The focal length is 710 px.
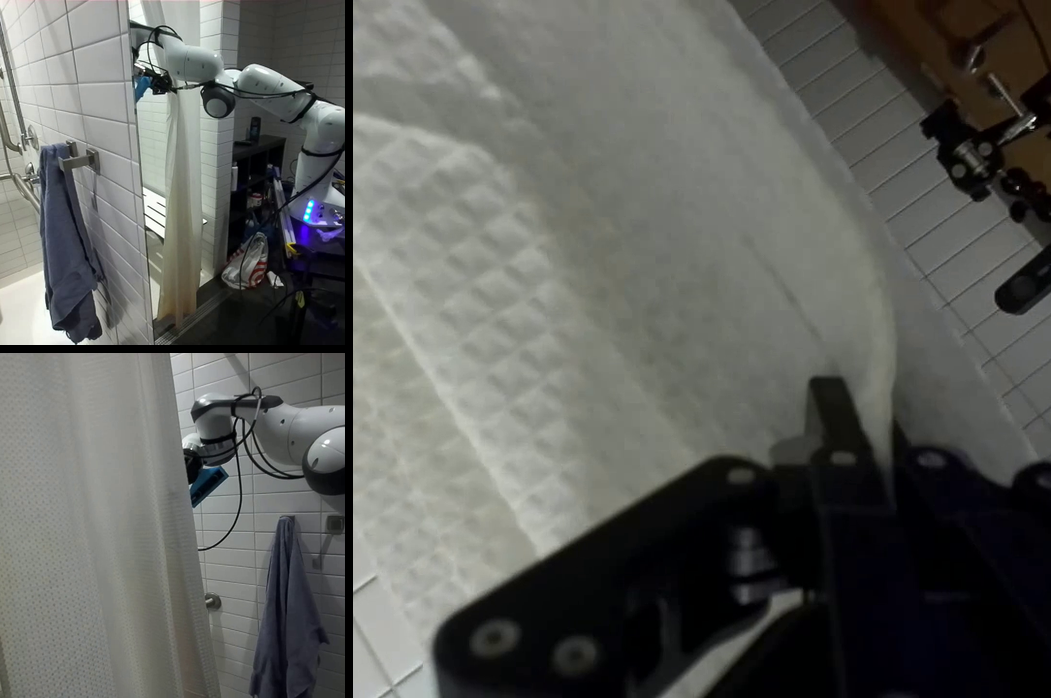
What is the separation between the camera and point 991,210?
1598mm

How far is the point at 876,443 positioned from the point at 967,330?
4.949 ft

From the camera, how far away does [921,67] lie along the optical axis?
5.151 feet

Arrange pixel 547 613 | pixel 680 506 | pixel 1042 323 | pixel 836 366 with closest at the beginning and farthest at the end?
pixel 547 613
pixel 680 506
pixel 836 366
pixel 1042 323

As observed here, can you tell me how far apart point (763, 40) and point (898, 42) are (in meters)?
0.33

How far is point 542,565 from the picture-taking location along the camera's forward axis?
0.10m

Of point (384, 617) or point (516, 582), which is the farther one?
point (384, 617)

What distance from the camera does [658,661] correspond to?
0.329 feet

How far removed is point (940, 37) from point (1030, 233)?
0.48 m

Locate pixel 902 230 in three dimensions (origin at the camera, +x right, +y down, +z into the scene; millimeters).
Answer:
(453, -267, 1599)

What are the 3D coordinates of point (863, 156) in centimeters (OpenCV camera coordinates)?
(37.5, -44.7, 164.2)

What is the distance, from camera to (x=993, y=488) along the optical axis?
119 millimetres

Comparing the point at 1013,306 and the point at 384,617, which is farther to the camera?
the point at 1013,306

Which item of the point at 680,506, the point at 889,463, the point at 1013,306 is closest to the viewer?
the point at 680,506

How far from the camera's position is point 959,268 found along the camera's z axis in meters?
1.57

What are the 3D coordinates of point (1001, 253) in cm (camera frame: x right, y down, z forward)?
(66.8, -21.4, 157.4)

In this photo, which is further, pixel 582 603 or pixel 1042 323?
pixel 1042 323

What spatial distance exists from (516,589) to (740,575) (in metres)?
0.04

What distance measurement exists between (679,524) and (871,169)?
64.59 inches

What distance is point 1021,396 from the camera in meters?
1.50

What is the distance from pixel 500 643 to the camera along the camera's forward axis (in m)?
0.08

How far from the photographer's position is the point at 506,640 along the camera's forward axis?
0.272 ft

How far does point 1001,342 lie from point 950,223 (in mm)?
292
